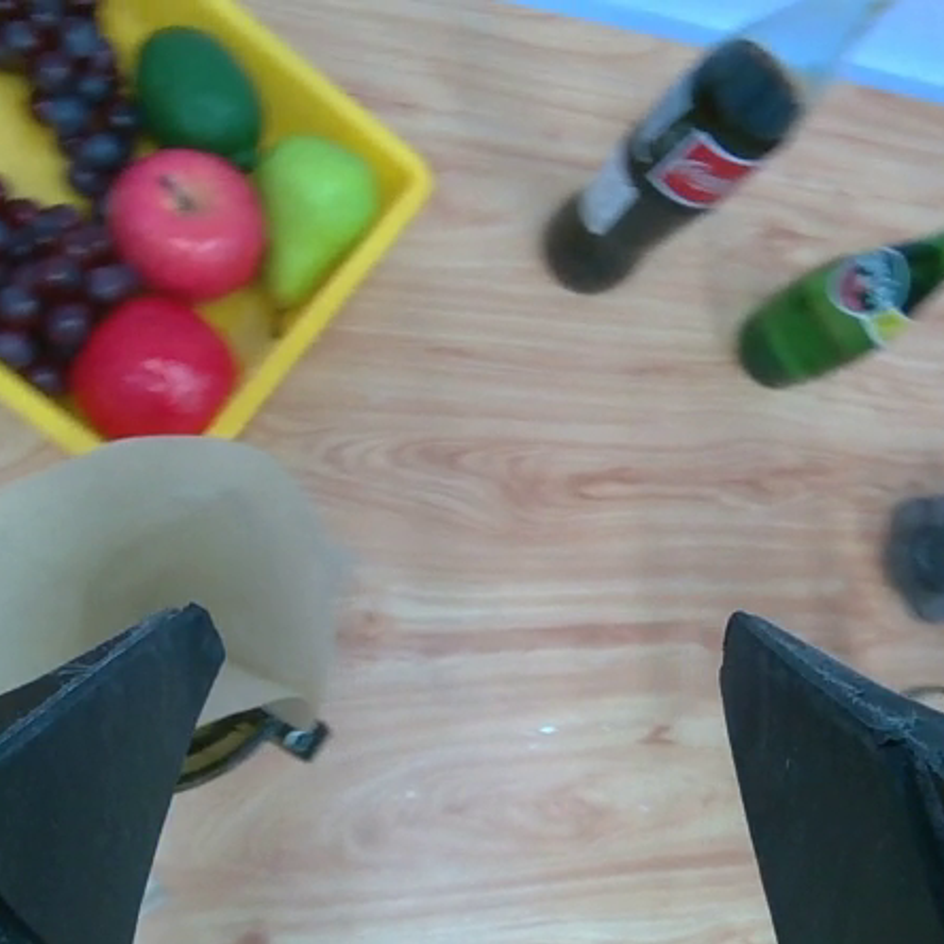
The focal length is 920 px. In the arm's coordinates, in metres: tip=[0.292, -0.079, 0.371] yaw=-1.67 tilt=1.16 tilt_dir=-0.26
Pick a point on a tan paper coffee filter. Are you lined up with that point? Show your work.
Tan paper coffee filter: at (164, 521)
Going straight down, the gripper lands at: (294, 683)
Offset right in the image ~ -0.043 m
Offset up in the image ~ 0.046 m
Image right, in the arm's axes = (cos(yaw), sin(yaw)) = (cos(-1.67), sin(-1.67)) = (-0.099, -0.995)
Image up, in the arm's axes = (-sin(yaw), cos(yaw)) = (0.995, -0.099)
Move = offset right * image right + offset up * image up = -0.043 * (-0.099, -0.995) + 0.046 * (0.995, -0.099) = (0.050, 0.038) m
Target = tip + move = (0.292, -0.079) + (0.050, 0.038) = (0.342, -0.041) m
Length of the move = sqrt(0.050**2 + 0.038**2) = 0.063 m
Lined up (within 0.02 m)? 0.063 >= 0.02, so no
